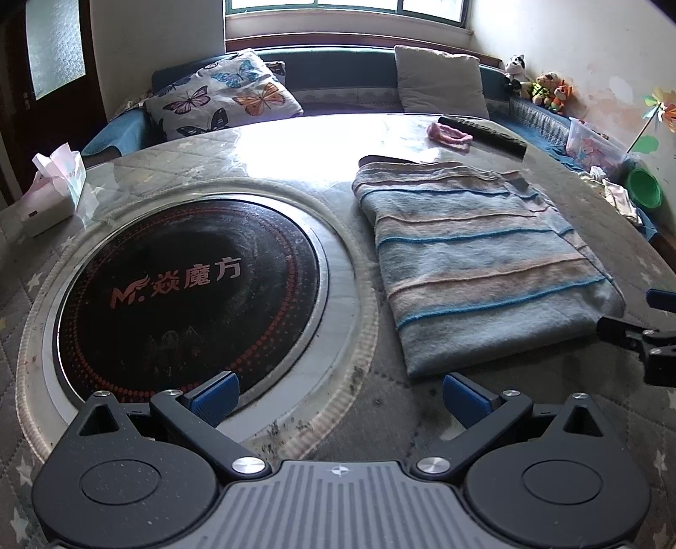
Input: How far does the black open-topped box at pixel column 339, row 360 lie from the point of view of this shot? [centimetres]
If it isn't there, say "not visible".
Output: not visible
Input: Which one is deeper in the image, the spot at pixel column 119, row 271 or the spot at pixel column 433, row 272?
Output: the spot at pixel column 119, row 271
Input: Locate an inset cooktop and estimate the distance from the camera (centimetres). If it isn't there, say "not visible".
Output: column 186, row 291, 21.6cm
